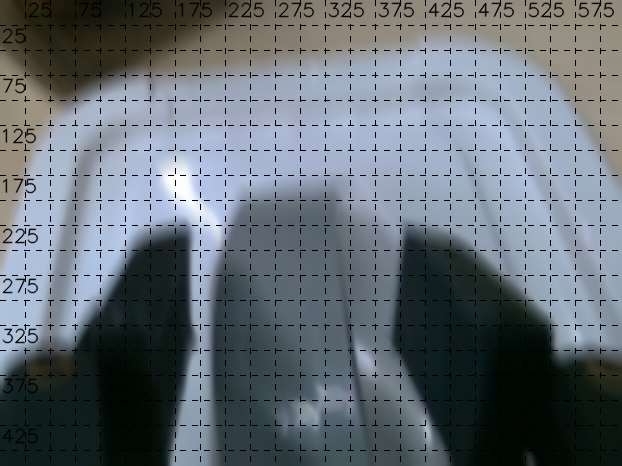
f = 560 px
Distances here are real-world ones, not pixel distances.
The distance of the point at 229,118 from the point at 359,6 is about eight centimetres.
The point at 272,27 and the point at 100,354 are twenty centimetres apart.
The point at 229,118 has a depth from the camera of twenty-one centimetres.
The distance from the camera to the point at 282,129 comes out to twenty-one centimetres.
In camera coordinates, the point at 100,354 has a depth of seven centimetres.
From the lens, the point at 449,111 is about twenty centimetres away.
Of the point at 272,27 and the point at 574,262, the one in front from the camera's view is the point at 574,262.
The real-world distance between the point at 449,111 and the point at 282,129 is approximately six centimetres.
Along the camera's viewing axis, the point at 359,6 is twenty-four centimetres out.
